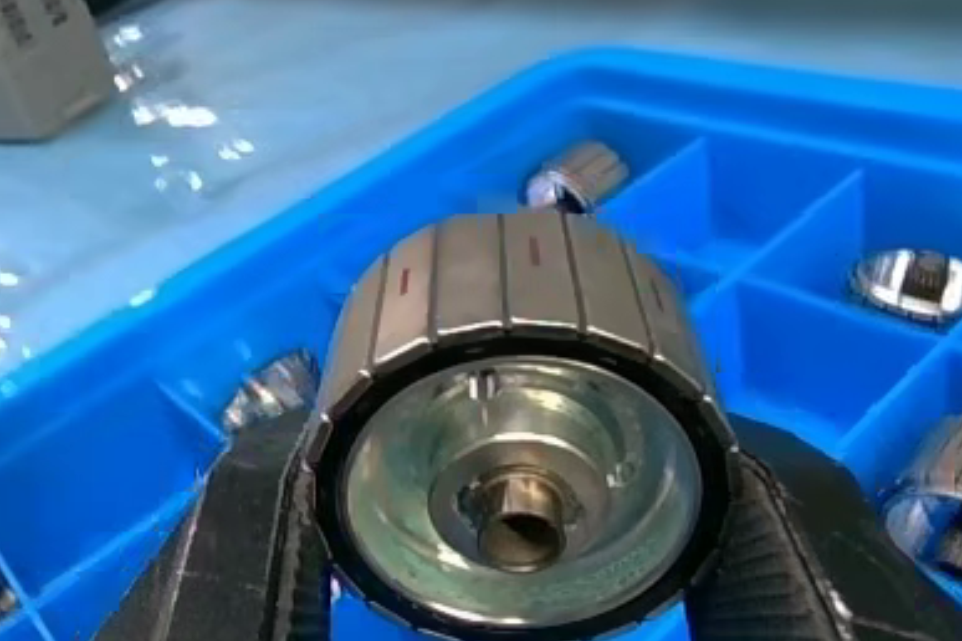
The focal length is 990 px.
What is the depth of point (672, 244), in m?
0.291
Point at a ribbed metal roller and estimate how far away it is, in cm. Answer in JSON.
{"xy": [523, 443], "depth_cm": 7.9}
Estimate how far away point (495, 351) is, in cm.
7.6
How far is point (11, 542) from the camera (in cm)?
24.6
